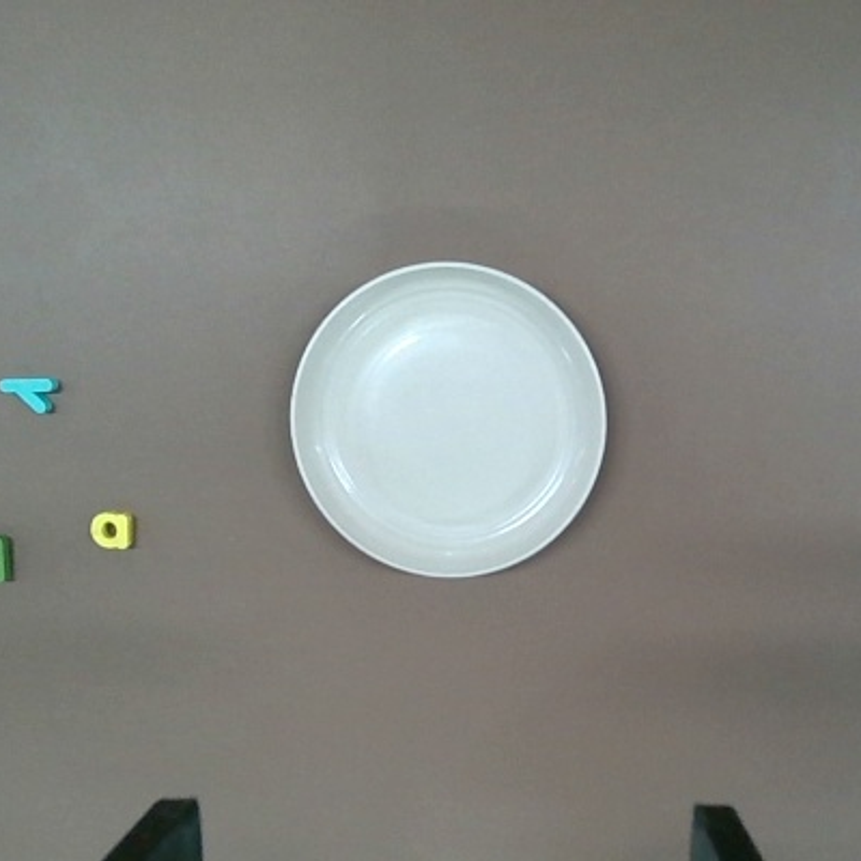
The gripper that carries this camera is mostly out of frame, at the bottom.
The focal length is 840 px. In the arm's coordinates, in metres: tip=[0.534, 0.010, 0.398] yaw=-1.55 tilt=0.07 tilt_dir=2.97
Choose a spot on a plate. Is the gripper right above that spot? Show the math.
Plate: pixel (448, 392)
Spot straight below the gripper: (495, 498)
Error right in the picture ≈ -0.030 m
Error up in the picture ≈ 0.071 m
Picture right, in the arm's axes = (cos(yaw), sin(yaw)) = (cos(-1.55), sin(-1.55)) = (0.021, -1.000)
Picture up, in the arm's axes = (-sin(yaw), cos(yaw)) = (1.000, 0.021)
Move = error right * picture right + error up * picture up = -0.030 * (0.021, -1.000) + 0.071 * (1.000, 0.021) = (0.070, 0.031) m
Target = tip + move = (0.534, 0.010) + (0.070, 0.031) = (0.604, 0.041) m
Length of the move = sqrt(0.070^2 + 0.031^2) = 0.077 m
Lined up (within 0.02 m)? 0.077 >= 0.02, so no
